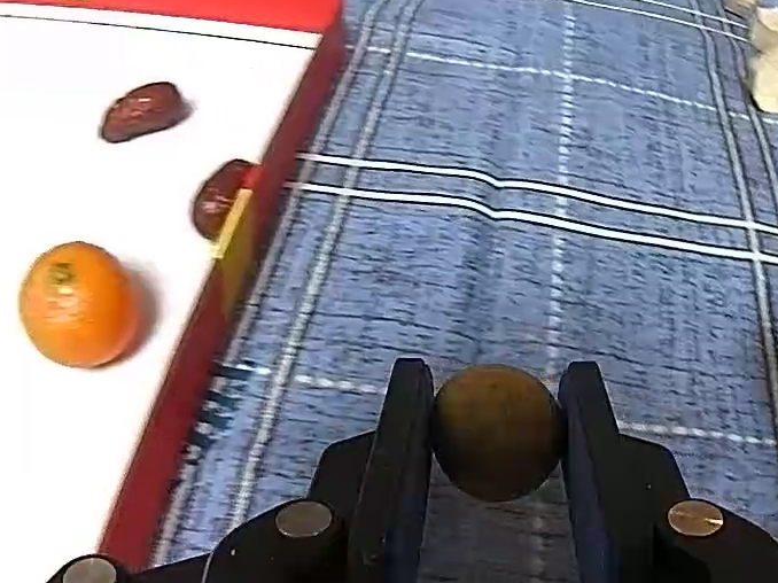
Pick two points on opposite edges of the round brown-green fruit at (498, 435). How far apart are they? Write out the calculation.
Physical size ≈ 2.2 cm
Edges: (498, 365), (498, 502)
Size in the image = 502 - 365 = 137 px
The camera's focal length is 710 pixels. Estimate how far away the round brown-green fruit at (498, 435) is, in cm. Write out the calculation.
Distance from the camera = focal length · physical size / size in the image = 710 · 2.2 / 137 = 11.4 cm
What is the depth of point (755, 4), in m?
0.36
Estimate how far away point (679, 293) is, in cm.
21.2
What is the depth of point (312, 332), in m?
0.19
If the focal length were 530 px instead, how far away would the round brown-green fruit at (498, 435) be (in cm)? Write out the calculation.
Distance from the camera = focal length · physical size / size in the image = 530 · 2.2 / 137 = 8.5 cm
